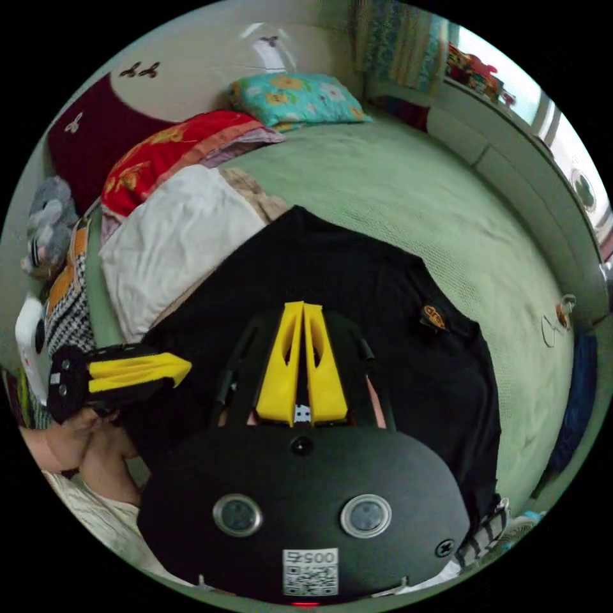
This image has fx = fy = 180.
Q: How far off is the small orange tag at [434, 317] from whoever took this picture (mm)?
A: 209 millimeters
Q: What's the depth of the shirt at [357, 281] in this frame (mm)?
A: 237 millimeters
Q: Checking: how far is the spot at [247, 430] from the shirt at [357, 281] (mm)?
A: 222 millimeters
